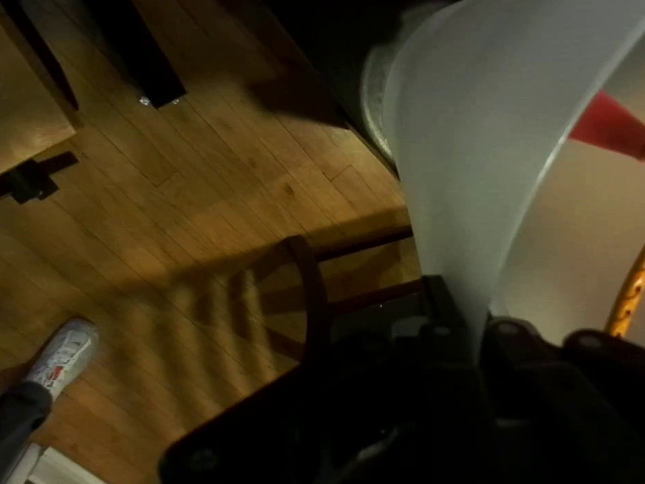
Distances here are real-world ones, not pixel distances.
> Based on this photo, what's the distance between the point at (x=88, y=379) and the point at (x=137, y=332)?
Just about 0.6ft.
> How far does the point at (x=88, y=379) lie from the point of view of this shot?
4.5ft from the camera.
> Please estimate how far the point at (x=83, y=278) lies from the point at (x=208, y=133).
Approximately 1.5ft.
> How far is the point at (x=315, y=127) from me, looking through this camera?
Close to 3.9ft.
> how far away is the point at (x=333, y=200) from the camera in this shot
Roughly 4.1ft from the viewpoint.
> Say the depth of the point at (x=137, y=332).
I'd say 4.3ft.
